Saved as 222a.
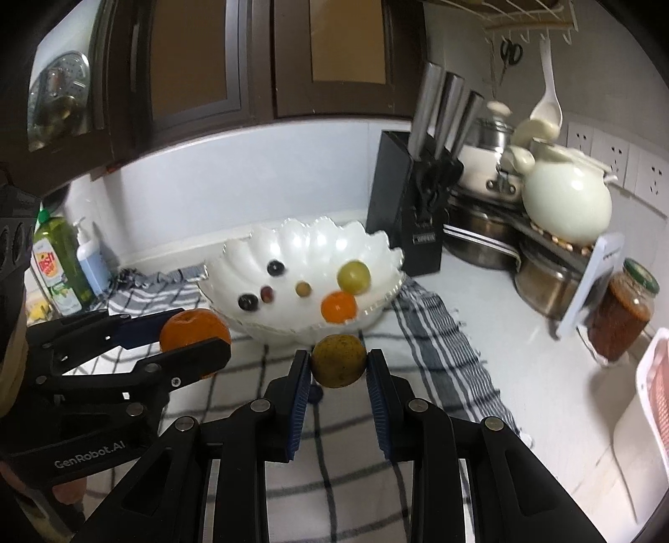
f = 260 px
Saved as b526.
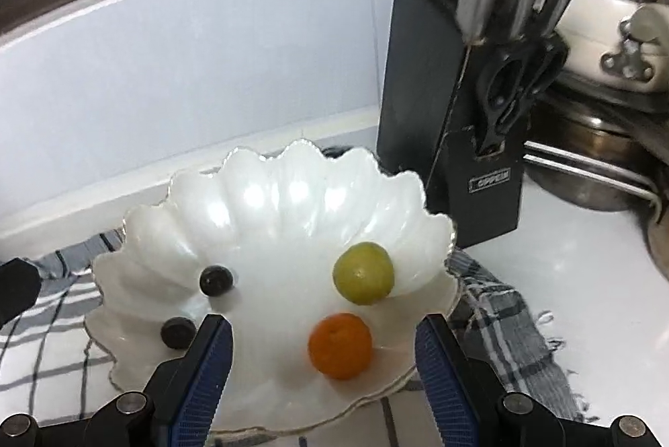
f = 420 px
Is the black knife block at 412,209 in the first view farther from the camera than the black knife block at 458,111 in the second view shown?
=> yes
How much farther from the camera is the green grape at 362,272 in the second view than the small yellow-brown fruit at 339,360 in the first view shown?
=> 186 mm
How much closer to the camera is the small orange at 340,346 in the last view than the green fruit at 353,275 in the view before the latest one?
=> 87 mm
